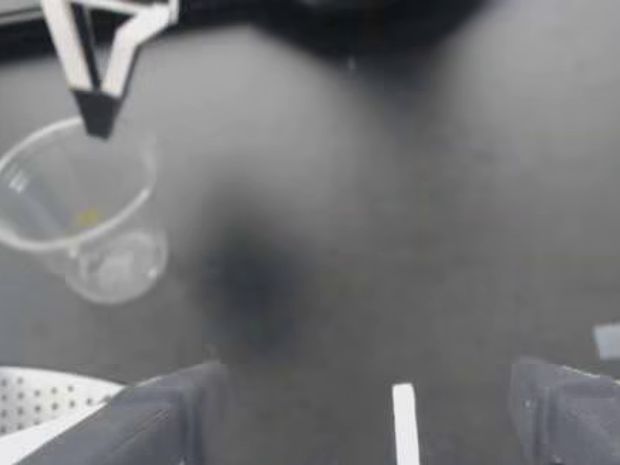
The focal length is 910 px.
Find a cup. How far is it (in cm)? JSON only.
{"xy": [68, 195], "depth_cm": 51.2}
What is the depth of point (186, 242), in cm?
51.8
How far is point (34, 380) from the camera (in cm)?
44.6
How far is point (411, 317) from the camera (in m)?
0.466
